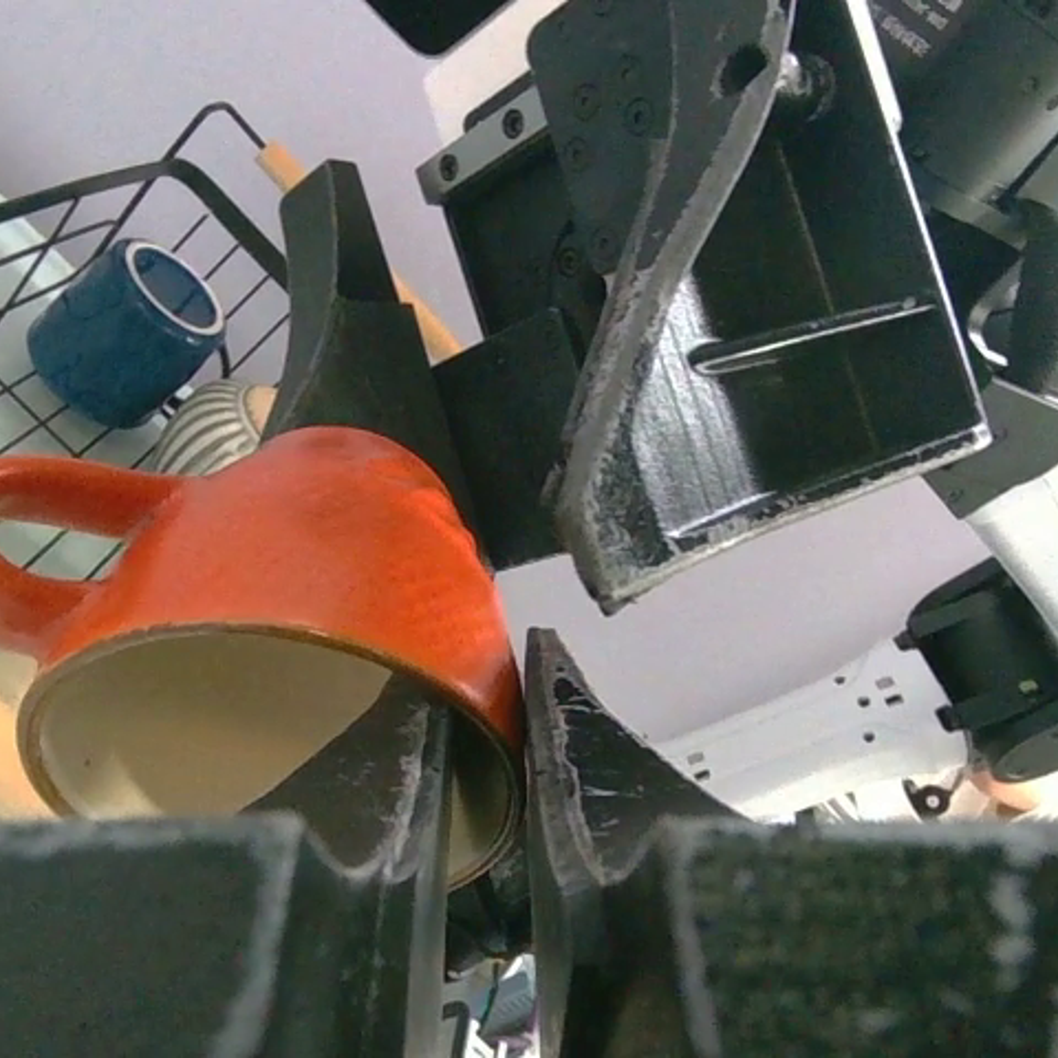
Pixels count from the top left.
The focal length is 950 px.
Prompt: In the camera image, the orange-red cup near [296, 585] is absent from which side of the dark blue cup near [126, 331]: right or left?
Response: left

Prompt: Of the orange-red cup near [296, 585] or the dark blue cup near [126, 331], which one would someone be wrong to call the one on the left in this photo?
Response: the orange-red cup

